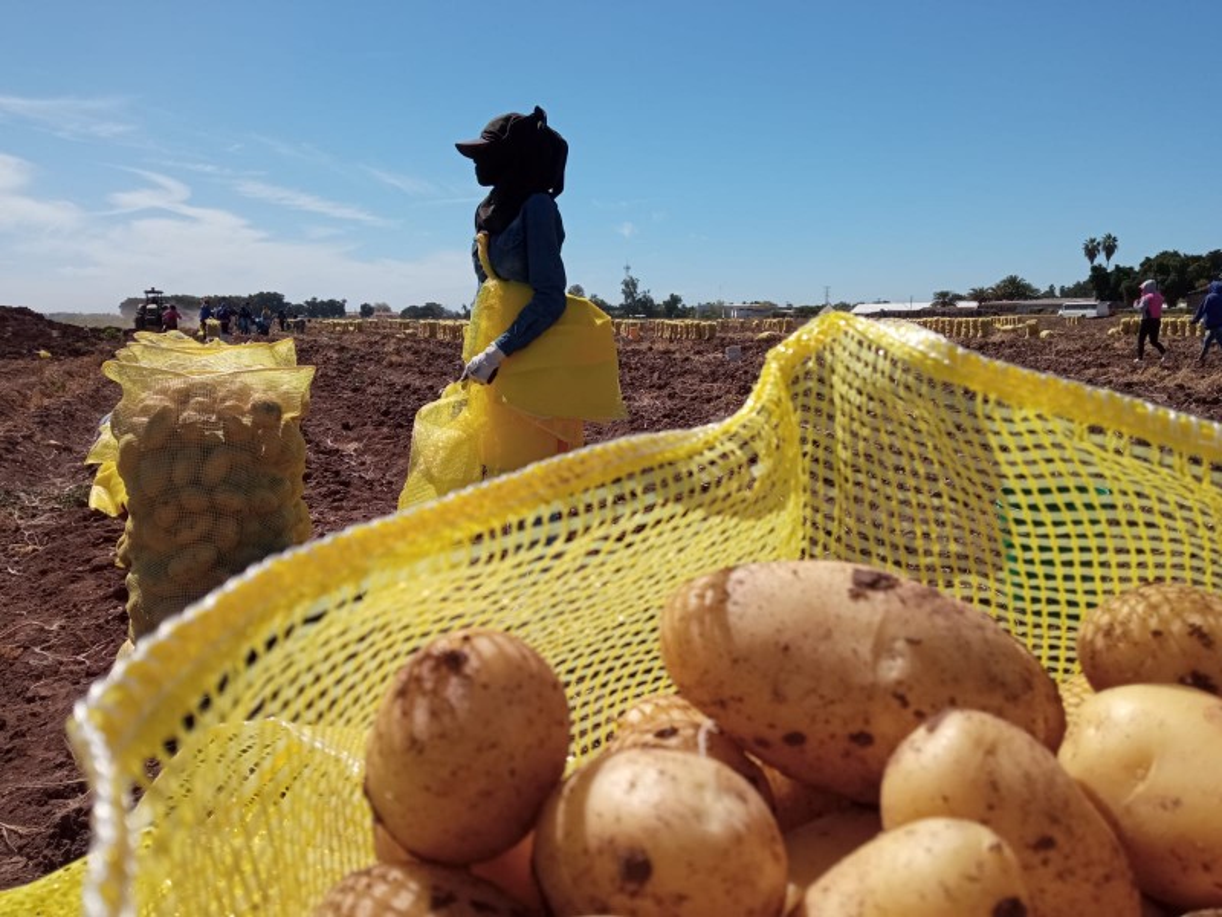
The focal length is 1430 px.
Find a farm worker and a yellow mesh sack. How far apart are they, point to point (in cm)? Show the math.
Farm worker: at (518, 327), depth ≈ 407.9 cm
Yellow mesh sack: at (206, 477), depth ≈ 421.3 cm
Difference across the image ≈ 102.0 cm
Depth difference = 421.3 − 407.9 = 13.4 cm
Distance = √(difference across the image² + depth difference²) = √(102.0² + 13.4²) = 102.9 cm
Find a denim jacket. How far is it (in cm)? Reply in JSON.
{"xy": [530, 268], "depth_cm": 410.3}
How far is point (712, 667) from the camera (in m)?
2.51
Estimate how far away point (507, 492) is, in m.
2.52
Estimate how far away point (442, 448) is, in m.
4.25
